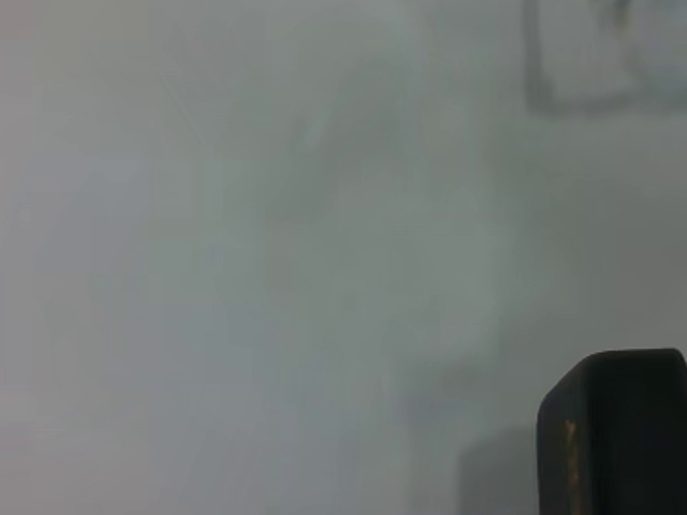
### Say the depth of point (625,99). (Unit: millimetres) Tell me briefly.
293 millimetres, roughly.

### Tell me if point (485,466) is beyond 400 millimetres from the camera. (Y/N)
N.

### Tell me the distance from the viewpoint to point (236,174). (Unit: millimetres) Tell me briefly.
313 millimetres from the camera.

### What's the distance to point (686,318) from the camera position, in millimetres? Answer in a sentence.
It's roughly 274 millimetres from the lens.

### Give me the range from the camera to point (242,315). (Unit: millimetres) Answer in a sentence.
I'd estimate 301 millimetres.

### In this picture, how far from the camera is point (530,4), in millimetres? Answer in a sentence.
It's 307 millimetres away.

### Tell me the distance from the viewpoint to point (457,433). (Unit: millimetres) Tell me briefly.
278 millimetres from the camera.

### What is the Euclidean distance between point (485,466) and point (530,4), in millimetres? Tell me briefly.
Roughly 127 millimetres in a straight line.

